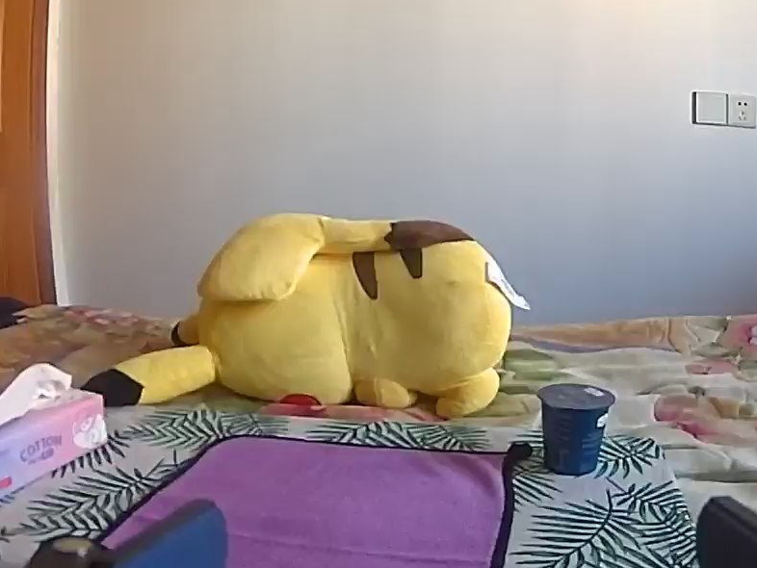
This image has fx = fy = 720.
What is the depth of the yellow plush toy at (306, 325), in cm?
85.2
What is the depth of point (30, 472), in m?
0.525
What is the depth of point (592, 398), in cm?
61.1
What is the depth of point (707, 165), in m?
1.679
